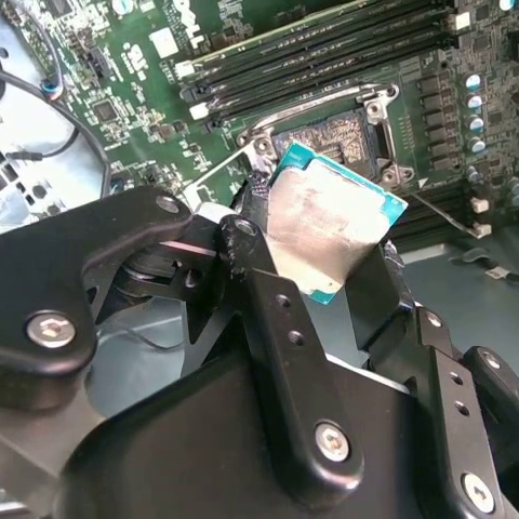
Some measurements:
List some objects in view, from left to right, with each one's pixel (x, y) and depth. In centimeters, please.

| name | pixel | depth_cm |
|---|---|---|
| black cable | [24, 155] | 28.4 |
| black cable | [53, 88] | 23.9 |
| black RAM slot | [300, 44] | 23.8 |
| black RAM slot | [341, 74] | 24.7 |
| black RAM slot | [356, 20] | 23.1 |
| black RAM slot | [383, 34] | 23.5 |

